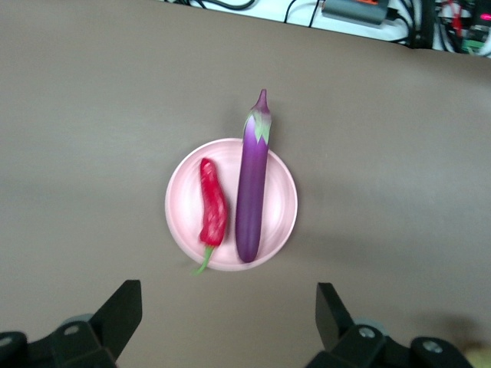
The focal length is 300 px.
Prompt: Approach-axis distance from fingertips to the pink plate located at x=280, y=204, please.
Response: About 30.1 centimetres along the axis.

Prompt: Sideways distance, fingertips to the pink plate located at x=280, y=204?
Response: That's 6.0 centimetres right.

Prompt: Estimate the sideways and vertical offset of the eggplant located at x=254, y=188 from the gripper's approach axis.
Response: Aligning the claw with the eggplant located at x=254, y=188 in the end effector's frame takes 1.9 centimetres right and 3.7 centimetres up.

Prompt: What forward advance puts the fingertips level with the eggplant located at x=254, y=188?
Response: Roughly 25.8 centimetres ahead of the tips.

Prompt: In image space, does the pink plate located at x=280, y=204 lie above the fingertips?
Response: Yes.

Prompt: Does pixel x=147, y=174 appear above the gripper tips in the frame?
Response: Yes.

